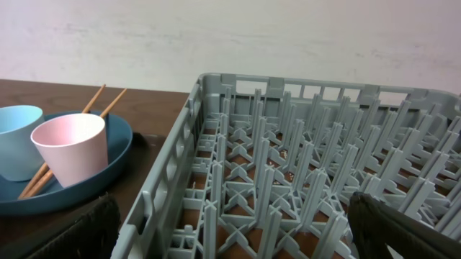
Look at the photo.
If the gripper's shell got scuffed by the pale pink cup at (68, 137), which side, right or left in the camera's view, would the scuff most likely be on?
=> left
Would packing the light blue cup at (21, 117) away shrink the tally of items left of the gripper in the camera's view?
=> yes
